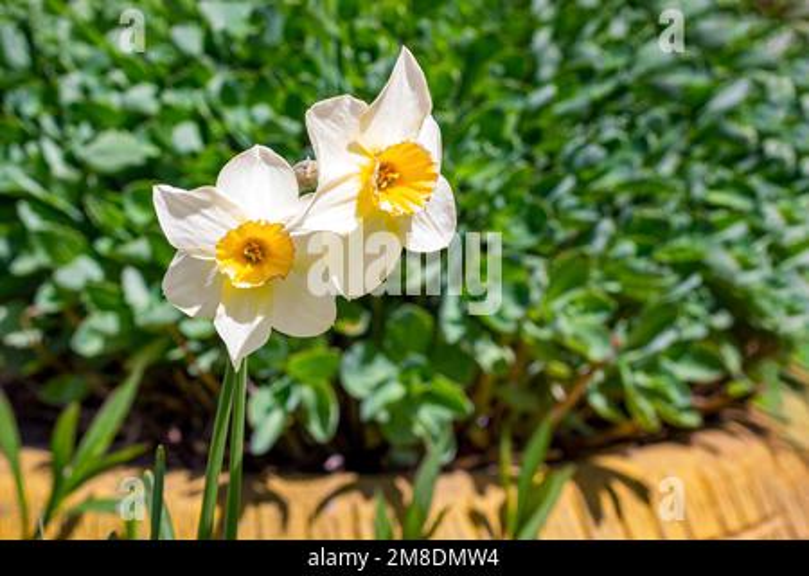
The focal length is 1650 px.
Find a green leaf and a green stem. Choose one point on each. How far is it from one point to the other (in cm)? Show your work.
Green leaf: at (112, 414), depth ≈ 78.4 cm
Green stem: at (236, 456), depth ≈ 58.1 cm
Offset in the image plane ≈ 8.0 cm
Depth offset = 78.4 - 58.1 = 20.3 cm
Distance = √(offset in the image plane² + depth offset²) = √(8.0² + 20.3²) = 21.8 cm
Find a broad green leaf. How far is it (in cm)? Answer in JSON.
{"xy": [115, 152], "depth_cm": 83.1}
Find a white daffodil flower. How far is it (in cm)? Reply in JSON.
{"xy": [380, 175], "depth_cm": 53.5}
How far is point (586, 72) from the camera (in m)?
0.88
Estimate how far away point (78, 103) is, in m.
0.84
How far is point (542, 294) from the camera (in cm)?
82.7
